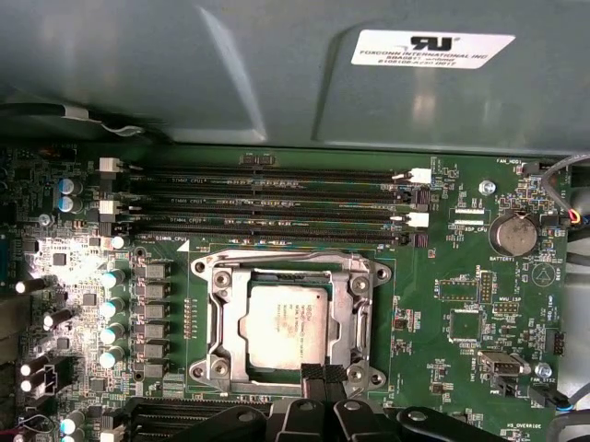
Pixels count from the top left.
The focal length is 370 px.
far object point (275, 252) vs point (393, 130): point (275, 252)
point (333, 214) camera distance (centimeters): 18.6
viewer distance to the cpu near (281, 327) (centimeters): 18.2
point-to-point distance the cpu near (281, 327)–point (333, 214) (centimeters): 6.3
